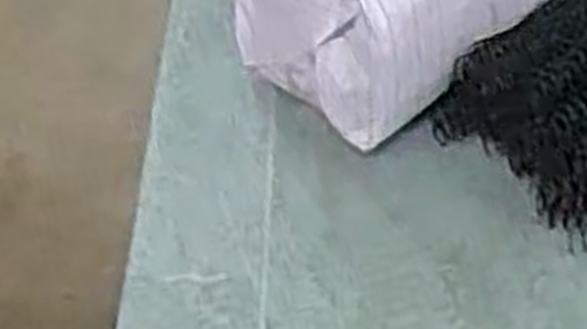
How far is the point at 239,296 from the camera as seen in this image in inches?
20.79

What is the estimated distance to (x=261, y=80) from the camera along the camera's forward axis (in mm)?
626

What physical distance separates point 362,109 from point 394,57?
32 mm

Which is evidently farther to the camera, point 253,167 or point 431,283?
point 253,167

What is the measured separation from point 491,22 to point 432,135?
0.062m

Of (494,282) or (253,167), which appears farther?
(253,167)

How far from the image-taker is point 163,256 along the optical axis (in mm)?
550

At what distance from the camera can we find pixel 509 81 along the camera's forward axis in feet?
1.843

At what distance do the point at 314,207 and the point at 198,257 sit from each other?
2.47 inches

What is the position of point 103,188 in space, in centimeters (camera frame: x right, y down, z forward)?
(-32.3, 4.2, 195.3)

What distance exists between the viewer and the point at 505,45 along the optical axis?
0.567 meters

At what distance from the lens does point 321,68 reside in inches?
22.30

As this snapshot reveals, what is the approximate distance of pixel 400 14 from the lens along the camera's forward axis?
529 millimetres

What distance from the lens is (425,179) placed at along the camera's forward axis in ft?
1.861

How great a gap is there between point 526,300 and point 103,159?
5.028 feet

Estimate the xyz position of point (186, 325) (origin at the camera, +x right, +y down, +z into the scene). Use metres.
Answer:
(-0.048, 0.071, 0.514)

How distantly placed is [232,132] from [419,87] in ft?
0.356

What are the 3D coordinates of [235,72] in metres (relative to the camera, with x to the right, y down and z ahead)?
(-0.033, -0.052, 0.645)

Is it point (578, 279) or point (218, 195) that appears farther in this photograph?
point (218, 195)

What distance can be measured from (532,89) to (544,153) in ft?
0.110

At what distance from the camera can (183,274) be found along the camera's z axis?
1.768 ft
